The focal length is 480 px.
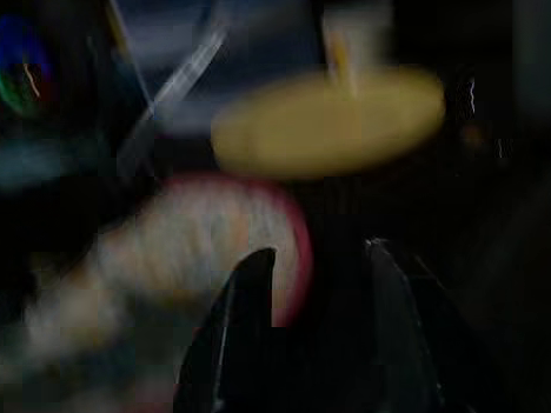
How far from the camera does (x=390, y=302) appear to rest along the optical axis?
0.293 ft

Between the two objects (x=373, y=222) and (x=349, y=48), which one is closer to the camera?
(x=373, y=222)

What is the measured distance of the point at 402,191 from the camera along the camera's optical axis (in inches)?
13.79

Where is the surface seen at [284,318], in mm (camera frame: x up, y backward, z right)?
(-56, -245, 4)

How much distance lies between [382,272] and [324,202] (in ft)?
0.86

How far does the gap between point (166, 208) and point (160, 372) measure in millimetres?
162

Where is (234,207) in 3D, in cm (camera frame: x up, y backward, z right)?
(0.0, -34.9, -3.0)

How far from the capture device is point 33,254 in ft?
1.27

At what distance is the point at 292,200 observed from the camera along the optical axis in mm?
368

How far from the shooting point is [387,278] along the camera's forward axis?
9.3 cm

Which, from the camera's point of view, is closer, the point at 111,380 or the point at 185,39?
the point at 111,380

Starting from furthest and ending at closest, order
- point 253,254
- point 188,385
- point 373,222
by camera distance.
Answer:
point 373,222
point 253,254
point 188,385

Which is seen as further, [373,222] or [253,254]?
[373,222]

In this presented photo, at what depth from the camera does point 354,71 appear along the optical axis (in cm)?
50.7

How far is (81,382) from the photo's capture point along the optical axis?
24.1cm

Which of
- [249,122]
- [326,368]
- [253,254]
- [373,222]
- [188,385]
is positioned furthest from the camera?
[249,122]

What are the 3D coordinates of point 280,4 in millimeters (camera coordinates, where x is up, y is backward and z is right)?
(225, -520, 6)

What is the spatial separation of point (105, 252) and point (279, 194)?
5.28 inches

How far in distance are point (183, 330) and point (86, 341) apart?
5.7 cm

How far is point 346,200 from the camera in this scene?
355 mm

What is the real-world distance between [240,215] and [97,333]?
0.12m

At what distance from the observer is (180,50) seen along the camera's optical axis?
0.54m
